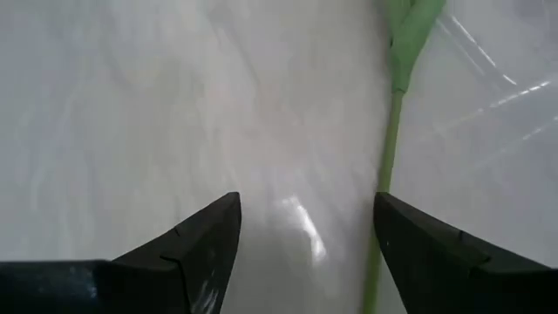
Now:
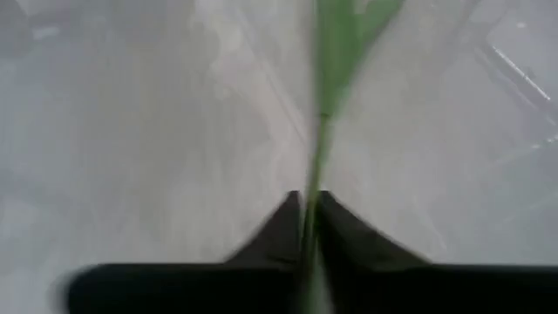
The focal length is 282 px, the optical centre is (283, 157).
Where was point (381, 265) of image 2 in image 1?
on the gripper
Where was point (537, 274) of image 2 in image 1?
on the gripper
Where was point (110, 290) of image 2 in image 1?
on the gripper
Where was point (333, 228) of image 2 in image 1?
on the gripper
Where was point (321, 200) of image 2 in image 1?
on the gripper
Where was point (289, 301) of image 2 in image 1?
on the gripper
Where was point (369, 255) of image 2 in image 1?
on the gripper
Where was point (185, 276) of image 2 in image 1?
on the gripper
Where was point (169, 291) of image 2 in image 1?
on the gripper
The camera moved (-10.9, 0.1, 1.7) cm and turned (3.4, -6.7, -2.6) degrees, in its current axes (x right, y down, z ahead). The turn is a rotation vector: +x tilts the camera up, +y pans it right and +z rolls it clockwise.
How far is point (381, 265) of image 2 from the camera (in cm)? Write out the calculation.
Match in image 1: it moves with the camera, so can't triangulate
Estimated depth: about 5.6 cm
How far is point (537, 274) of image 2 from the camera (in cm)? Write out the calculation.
Match in image 1: it moves with the camera, so can't triangulate
Estimated depth: about 3.5 cm
